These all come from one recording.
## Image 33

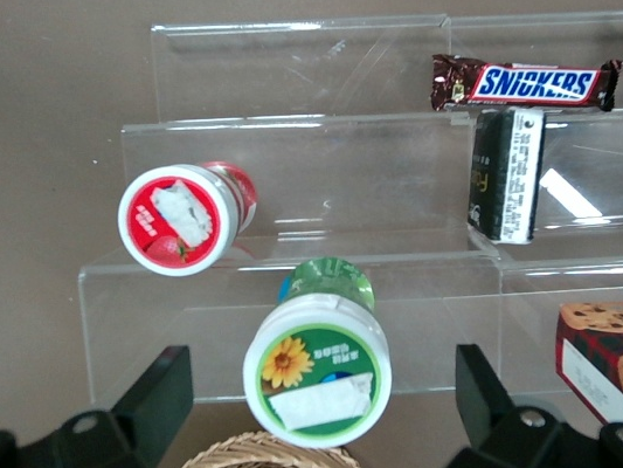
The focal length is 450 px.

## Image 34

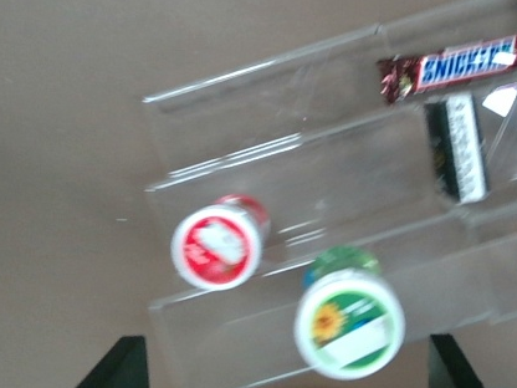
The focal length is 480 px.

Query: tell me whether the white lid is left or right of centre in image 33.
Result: left
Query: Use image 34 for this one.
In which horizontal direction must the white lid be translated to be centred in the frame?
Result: left
